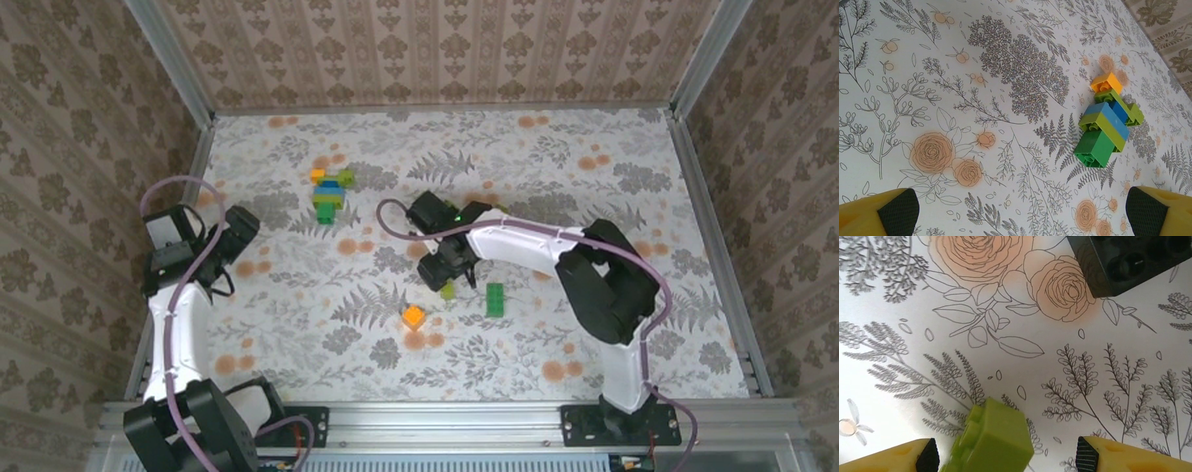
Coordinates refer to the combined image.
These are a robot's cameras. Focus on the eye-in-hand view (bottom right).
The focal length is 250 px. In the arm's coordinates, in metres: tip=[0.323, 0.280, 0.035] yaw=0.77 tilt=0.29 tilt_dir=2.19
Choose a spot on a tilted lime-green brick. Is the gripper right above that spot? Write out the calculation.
Tilted lime-green brick: pixel (987, 460)
Going straight down, the gripper lands at: (1008, 449)
Offset right in the image ≈ -0.007 m
Offset up in the image ≈ 0.001 m
Image right, in the arm's axes = (cos(yaw), sin(yaw)) = (cos(0.77), sin(0.77)) = (0.718, 0.696)
Image up, in the arm's axes = (-sin(yaw), cos(yaw)) = (-0.696, 0.718)
Move = offset right * image right + offset up * image up = -0.007 * (0.718, 0.696) + 0.001 * (-0.696, 0.718) = (-0.006, -0.004) m
Target = tip + move = (0.323, 0.280) + (-0.006, -0.004) = (0.317, 0.276) m
Distance to move = sqrt((-0.006)^2 + (-0.004)^2) = 0.007 m
Lined up (within 0.02 m)? 0.007 < 0.02, so yes
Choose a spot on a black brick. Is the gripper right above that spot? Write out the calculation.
Black brick: pixel (1128, 242)
Going straight down, the gripper lands at: (1008, 449)
Offset right in the image ≈ 0.042 m
Offset up in the image ≈ 0.073 m
Image right, in the arm's axes = (cos(yaw), sin(yaw)) = (cos(0.77), sin(0.77)) = (0.718, 0.696)
Image up, in the arm's axes = (-sin(yaw), cos(yaw)) = (-0.696, 0.718)
Move = offset right * image right + offset up * image up = 0.042 * (0.718, 0.696) + 0.073 * (-0.696, 0.718) = (-0.021, 0.082) m
Target = tip + move = (0.323, 0.280) + (-0.021, 0.082) = (0.302, 0.362) m
Distance to move = sqrt((-0.021)^2 + 0.082^2) = 0.085 m
Lined up (within 0.02 m)? 0.085 >= 0.02, so no
